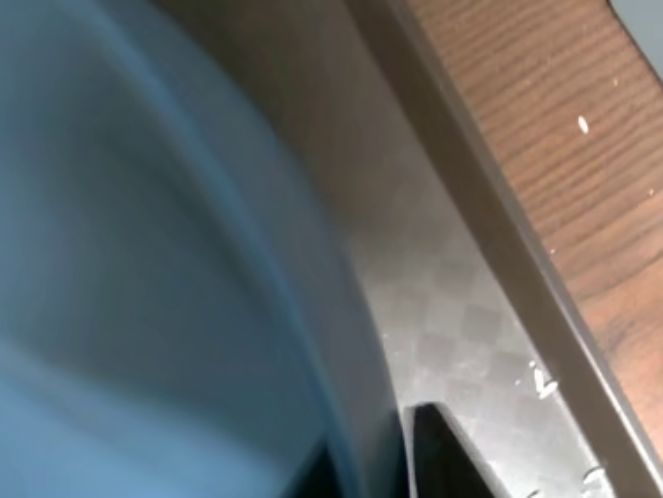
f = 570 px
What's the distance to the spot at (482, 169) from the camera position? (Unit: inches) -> About 7.3 in
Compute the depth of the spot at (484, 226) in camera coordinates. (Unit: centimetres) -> About 18.6 cm
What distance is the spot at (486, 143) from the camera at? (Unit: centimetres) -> About 18.6 cm
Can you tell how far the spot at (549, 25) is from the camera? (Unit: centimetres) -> About 18.7 cm
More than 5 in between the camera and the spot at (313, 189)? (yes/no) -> Yes
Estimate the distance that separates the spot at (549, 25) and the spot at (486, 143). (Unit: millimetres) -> About 47 mm
